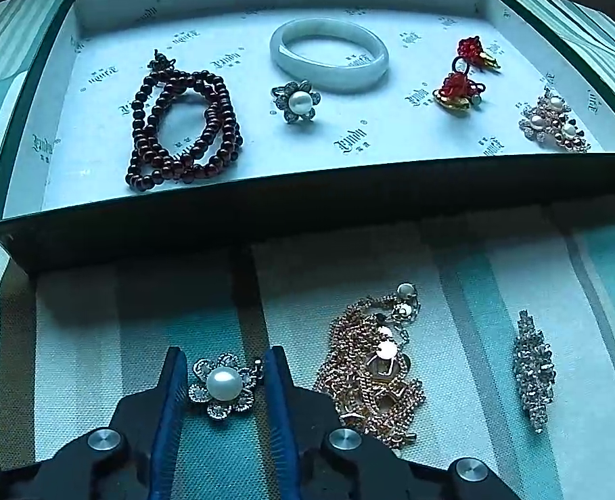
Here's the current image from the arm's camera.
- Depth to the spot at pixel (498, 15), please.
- Approx. 280 millimetres.
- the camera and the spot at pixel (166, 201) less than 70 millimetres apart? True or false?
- False.
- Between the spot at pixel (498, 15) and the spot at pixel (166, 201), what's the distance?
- Approx. 319 millimetres.
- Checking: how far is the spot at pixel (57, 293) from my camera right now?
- Approx. 131 millimetres.
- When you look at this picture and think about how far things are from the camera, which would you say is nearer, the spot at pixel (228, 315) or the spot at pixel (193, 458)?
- The spot at pixel (193, 458).
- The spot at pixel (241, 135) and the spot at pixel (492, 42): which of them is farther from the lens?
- The spot at pixel (492, 42).
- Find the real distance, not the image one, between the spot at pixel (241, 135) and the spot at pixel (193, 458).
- Approx. 136 millimetres.
